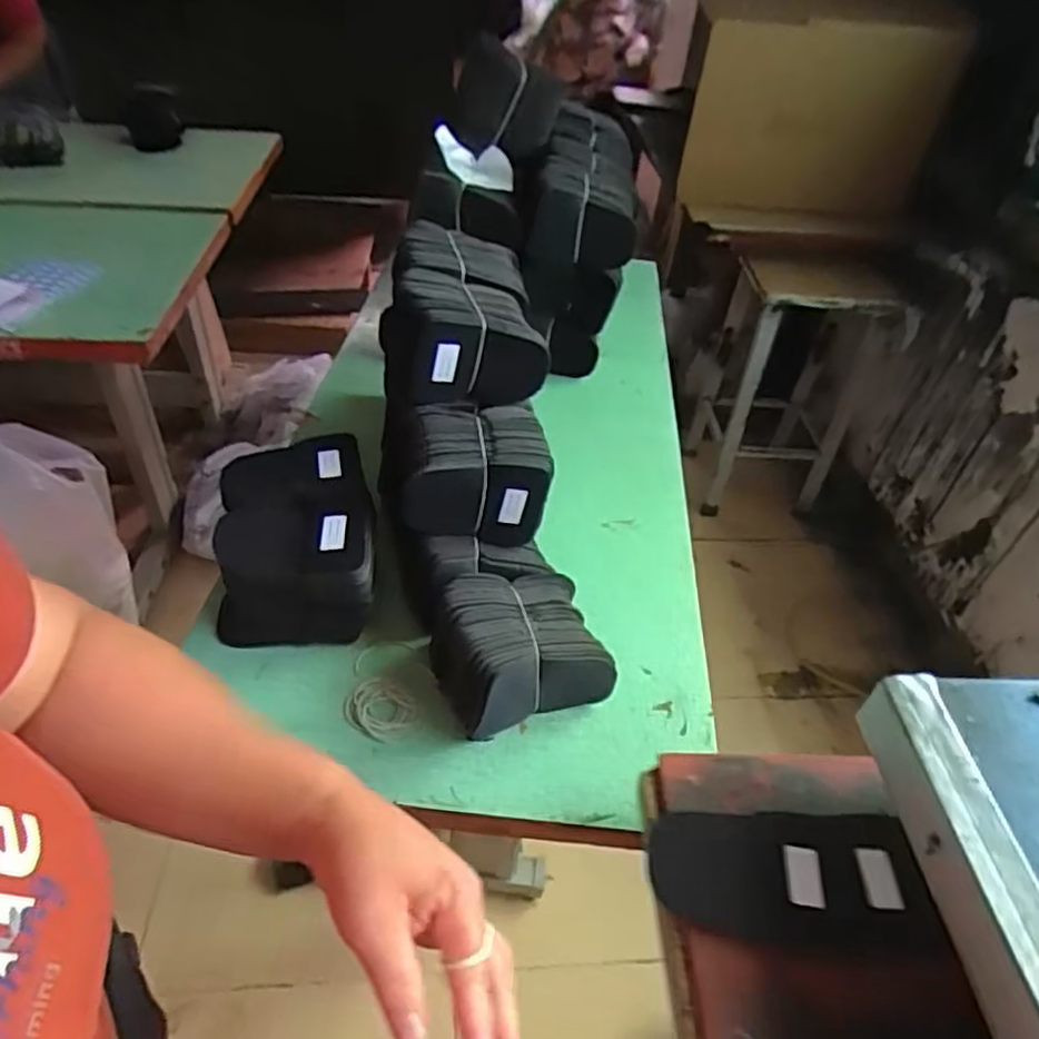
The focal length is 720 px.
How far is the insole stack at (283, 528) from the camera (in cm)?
74.3
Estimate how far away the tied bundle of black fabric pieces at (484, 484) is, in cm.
73.0
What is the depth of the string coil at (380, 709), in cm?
67.7
